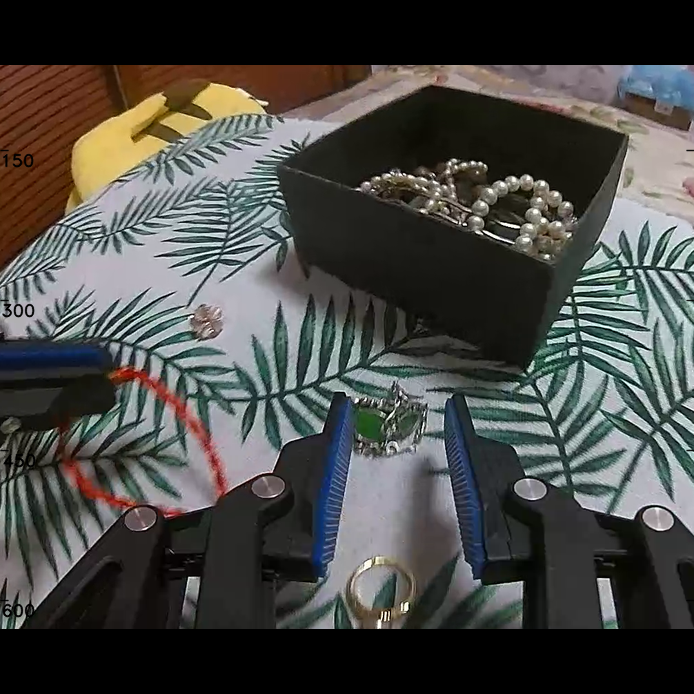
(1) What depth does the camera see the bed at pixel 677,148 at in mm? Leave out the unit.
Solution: 779
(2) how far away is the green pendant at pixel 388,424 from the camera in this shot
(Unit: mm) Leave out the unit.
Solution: 147
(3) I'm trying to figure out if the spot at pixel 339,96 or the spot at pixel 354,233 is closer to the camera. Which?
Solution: spot at pixel 354,233
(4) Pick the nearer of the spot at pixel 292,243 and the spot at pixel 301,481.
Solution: spot at pixel 301,481
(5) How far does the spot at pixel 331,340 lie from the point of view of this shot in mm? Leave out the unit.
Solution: 183
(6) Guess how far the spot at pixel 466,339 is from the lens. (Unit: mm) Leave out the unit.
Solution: 169
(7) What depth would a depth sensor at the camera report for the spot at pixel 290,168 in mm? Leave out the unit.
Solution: 170
